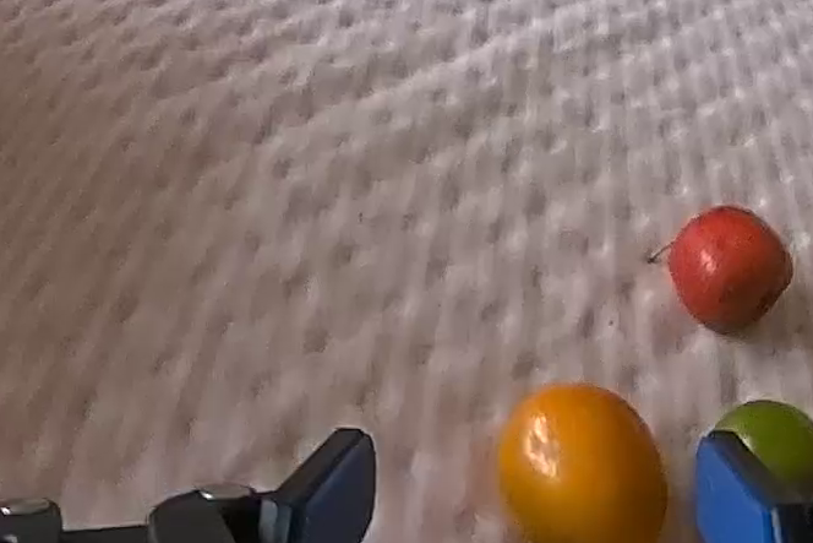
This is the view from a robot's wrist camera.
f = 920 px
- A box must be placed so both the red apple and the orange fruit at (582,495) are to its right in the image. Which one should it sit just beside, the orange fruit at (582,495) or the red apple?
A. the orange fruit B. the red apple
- A. the orange fruit
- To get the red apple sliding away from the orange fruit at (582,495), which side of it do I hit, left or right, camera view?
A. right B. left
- B. left
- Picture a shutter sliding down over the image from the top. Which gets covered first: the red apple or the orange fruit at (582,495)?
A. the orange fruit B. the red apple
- B. the red apple
